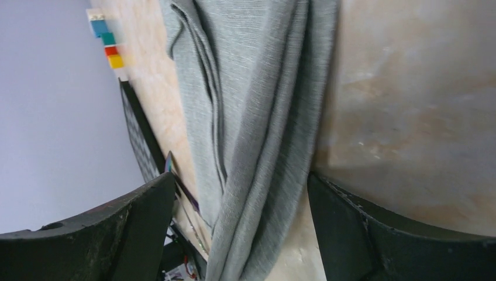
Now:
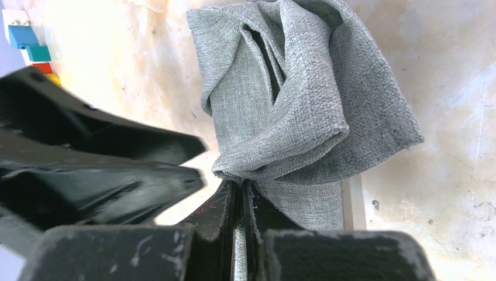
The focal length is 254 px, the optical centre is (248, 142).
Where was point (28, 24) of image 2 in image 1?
[103, 18]
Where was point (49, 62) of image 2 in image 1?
[115, 45]
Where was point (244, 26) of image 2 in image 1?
out of view
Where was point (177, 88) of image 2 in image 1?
[164, 40]
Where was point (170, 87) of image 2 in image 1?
[162, 41]
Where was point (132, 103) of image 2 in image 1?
[150, 63]
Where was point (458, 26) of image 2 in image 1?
out of view
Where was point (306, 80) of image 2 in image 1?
out of view
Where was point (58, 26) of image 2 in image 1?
[114, 14]
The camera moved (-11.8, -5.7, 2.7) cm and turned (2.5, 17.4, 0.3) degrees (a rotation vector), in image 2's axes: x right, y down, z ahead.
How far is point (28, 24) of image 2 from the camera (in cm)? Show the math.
Match in image 1: (103, 18)
Lens distortion: small
With the camera's turn undone = (103, 18) rotated by (-2.5, -17.4, -0.3) degrees = (-21, 1)
Parallax in x = -21 - 28 = -49 px
Pixels from centre = -21 - 248 = -269 px
Depth = (focal length * move right - pixels from centre * move ahead) / parallax = (254 * (-11.8) - (-269) * 2.7) / (-49) = (-2997.2 - (-726.3)) / (-49) = -2270.9 / (-49) = 46.3 cm
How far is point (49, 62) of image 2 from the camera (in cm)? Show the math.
Match in image 1: (115, 45)
Lens distortion: small
With the camera's turn undone = (115, 45) rotated by (-2.5, -17.4, -0.3) degrees = (-3, 36)
Parallax in x = -3 - 49 = -52 px
Pixels from centre = -3 - 248 = -251 px
Depth = (focal length * move right - pixels from centre * move ahead) / parallax = (254 * (-11.8) - (-251) * 2.7) / (-52) = (-2997.2 - (-677.7)) / (-52) = -2319.5 / (-52) = 44.6 cm
